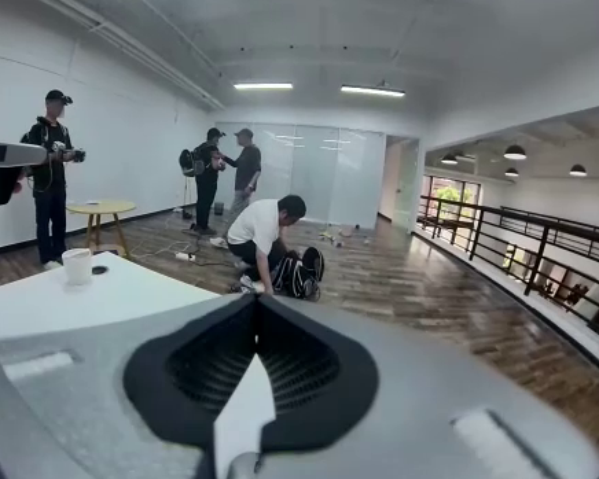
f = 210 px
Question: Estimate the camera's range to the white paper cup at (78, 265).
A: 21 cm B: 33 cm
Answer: B

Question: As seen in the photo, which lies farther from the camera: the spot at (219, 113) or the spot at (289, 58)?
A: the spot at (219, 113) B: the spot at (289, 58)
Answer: A

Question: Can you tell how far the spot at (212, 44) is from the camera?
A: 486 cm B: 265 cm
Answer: B

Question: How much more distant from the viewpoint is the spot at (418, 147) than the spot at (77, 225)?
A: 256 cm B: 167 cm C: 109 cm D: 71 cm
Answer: A

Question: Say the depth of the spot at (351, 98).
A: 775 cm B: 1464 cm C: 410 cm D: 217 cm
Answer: C

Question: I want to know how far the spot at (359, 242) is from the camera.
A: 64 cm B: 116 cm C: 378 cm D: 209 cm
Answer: C

